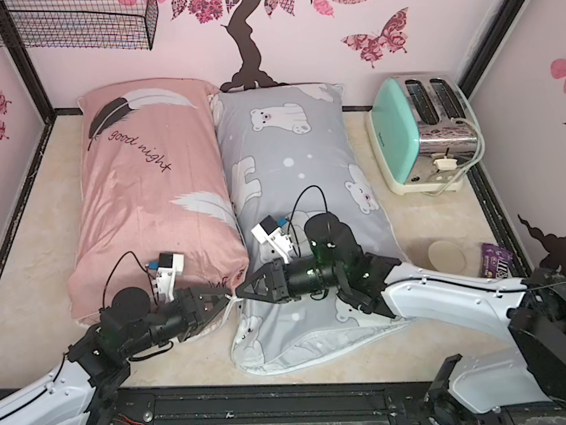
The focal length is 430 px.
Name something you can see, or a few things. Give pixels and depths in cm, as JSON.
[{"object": "black wire basket", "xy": [68, 6], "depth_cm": 97.8}]
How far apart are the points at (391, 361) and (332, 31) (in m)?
0.763
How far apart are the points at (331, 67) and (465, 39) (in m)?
0.357
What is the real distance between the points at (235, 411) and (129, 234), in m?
0.373
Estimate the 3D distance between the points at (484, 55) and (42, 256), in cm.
118.7
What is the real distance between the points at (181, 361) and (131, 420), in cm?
12.5
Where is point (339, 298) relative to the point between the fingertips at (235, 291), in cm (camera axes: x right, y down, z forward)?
15.8, -2.3, -10.3
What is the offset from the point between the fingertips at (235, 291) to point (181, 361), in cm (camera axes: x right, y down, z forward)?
-10.3, 15.3, 6.0
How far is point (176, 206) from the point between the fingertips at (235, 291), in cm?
20.9
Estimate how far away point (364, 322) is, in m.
0.835
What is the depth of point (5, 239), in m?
1.032
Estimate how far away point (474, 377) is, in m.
0.598
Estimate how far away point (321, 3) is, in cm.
104.7
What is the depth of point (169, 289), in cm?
73.6
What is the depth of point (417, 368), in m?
0.808
